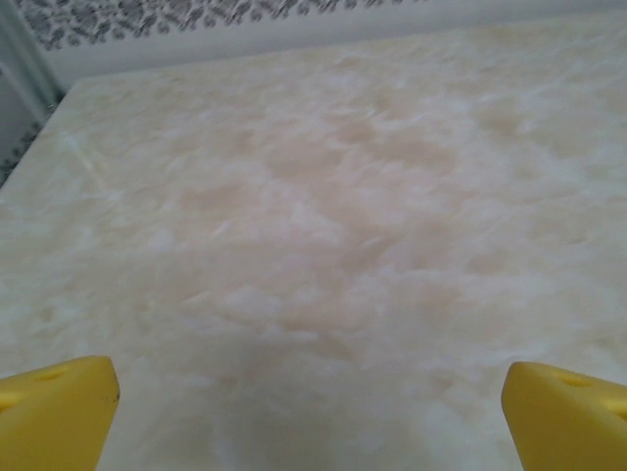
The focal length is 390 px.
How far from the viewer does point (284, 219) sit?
0.307 meters

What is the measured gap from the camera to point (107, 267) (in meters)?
0.295

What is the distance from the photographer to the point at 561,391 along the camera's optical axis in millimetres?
76

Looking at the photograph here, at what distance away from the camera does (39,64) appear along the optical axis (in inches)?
19.97

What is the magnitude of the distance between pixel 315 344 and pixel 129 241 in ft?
0.583

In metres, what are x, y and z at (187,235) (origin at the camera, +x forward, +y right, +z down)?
(0.307, -0.095, -0.002)

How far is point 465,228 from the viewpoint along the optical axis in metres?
0.281

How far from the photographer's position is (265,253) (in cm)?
28.7

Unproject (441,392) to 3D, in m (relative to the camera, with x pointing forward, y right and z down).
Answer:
(0.209, 0.073, 0.084)

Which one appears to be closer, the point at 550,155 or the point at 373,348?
the point at 373,348

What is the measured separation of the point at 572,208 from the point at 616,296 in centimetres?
7.6

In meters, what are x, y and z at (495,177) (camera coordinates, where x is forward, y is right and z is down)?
(0.312, 0.153, -0.050)

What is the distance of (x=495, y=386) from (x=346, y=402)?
8.2 cm

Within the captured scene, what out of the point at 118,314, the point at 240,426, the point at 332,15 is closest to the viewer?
the point at 240,426

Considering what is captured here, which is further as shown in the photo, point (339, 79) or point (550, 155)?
point (339, 79)

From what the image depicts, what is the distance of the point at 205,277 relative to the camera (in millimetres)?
278

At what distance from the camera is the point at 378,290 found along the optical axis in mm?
255

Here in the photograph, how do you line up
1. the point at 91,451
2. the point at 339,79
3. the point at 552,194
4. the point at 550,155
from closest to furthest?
the point at 91,451 < the point at 552,194 < the point at 550,155 < the point at 339,79

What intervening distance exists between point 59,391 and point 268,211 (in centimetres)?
24.6

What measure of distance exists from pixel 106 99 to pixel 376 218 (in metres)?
0.384

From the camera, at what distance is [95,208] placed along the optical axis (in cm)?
34.2

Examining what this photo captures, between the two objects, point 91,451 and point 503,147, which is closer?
point 91,451

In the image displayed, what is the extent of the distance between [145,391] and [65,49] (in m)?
0.491
